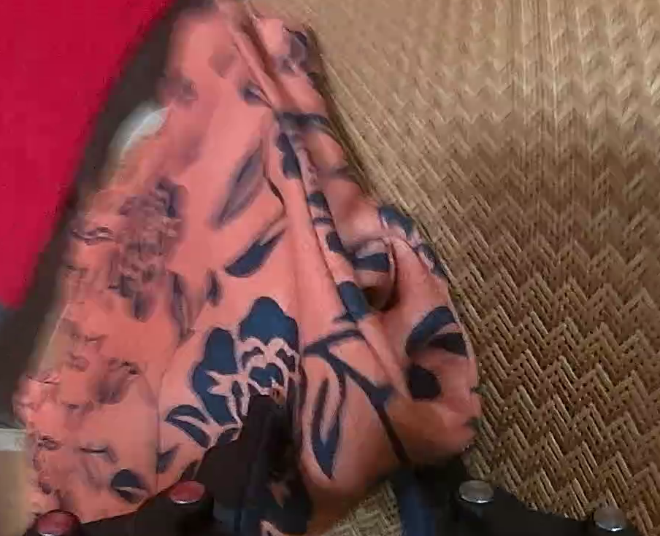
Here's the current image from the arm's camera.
> Which one is closer up, point (110,90) or point (189,528)?
Point (189,528).
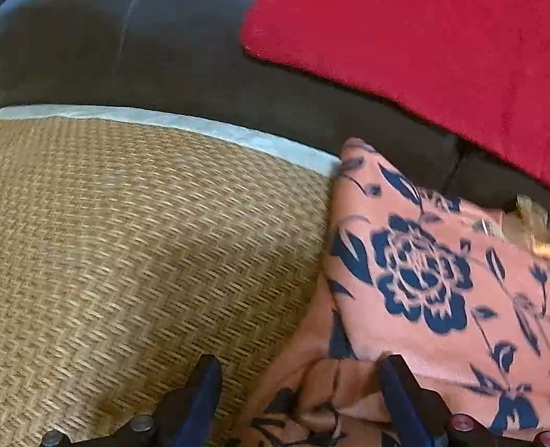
> Which one is closer up, point (415,130) or point (42,303)?
Point (42,303).
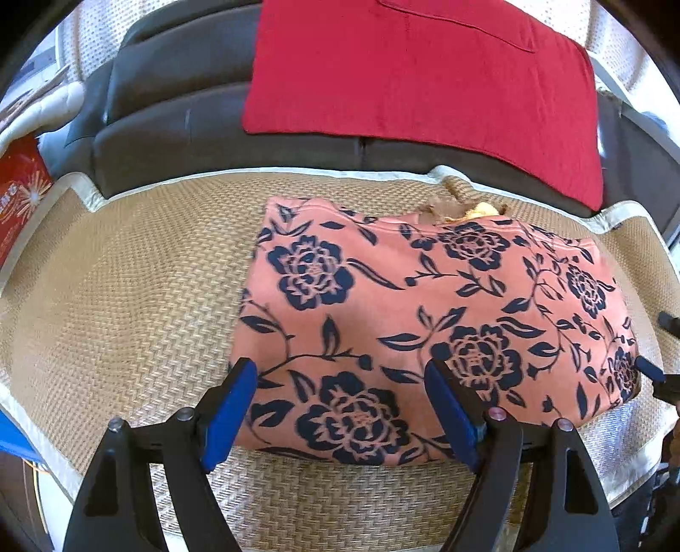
> Which one is closer up, point (426,205) or point (182,430)?
Point (182,430).
